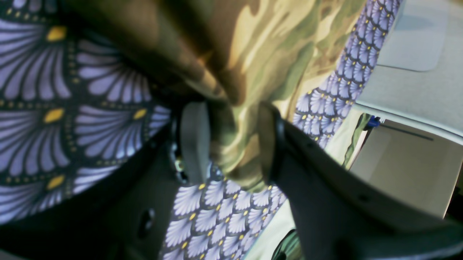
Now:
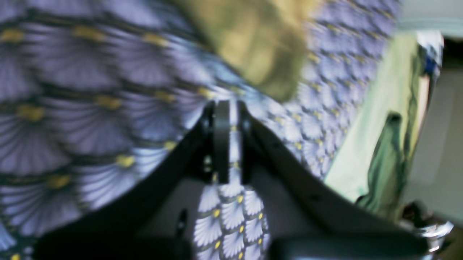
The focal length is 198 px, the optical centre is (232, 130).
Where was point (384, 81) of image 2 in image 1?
[337, 138]
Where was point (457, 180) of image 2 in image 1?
hidden
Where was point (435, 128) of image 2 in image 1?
[370, 166]
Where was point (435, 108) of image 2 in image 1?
[375, 150]
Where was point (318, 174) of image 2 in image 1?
[258, 224]
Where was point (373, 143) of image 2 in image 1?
hidden
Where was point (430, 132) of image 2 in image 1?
[366, 169]
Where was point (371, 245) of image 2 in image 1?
on the gripper
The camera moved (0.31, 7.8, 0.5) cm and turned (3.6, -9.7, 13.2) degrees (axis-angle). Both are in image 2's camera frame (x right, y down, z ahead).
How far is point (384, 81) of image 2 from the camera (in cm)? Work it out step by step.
Match in image 1: (337, 138)
Lens distortion: small
Corrected for the turn = (337, 138) rotated by (-3.6, 9.7, -13.2) degrees = (385, 121)
Parallax in y = 121 - 81 = 40 px
Pixels from centre = 121 - 130 = -9 px
Depth = (focal length * move down - pixels from centre * move ahead) / parallax = (198 * 7.8 - (-9) * 0.5) / 40 = (1544.4 - (-4.5)) / 40 = 1548.9 / 40 = 38.7 cm
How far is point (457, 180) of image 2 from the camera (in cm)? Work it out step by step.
Match in image 1: hidden, so can't triangulate
Estimated depth ~ 86.4 cm
